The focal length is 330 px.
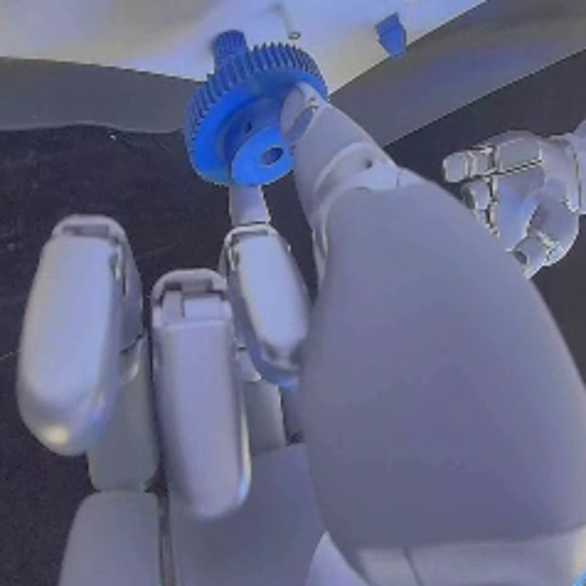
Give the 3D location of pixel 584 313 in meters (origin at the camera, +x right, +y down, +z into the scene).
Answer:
(1.044, 0.094, 0.909)

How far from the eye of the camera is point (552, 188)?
8.32 inches

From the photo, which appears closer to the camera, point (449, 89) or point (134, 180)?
point (449, 89)

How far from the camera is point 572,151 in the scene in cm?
20.4

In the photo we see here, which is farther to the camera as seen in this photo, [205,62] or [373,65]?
[373,65]

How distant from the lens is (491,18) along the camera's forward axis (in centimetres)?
23.9

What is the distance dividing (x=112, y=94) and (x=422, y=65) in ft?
1.020

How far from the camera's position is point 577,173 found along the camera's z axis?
0.203m

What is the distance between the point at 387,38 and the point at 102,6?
191 mm

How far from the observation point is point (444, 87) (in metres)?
0.416

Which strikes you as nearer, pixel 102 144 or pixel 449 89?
pixel 449 89

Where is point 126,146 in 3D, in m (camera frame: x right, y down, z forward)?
(-0.420, -0.277, 0.745)

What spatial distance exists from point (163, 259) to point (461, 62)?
0.700 meters

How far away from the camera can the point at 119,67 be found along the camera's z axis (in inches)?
6.40

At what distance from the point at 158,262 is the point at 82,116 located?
23.46 inches

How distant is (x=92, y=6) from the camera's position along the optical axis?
114 millimetres

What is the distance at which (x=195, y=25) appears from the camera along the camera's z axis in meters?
0.157

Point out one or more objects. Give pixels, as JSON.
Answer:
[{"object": "gear", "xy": [247, 114]}]
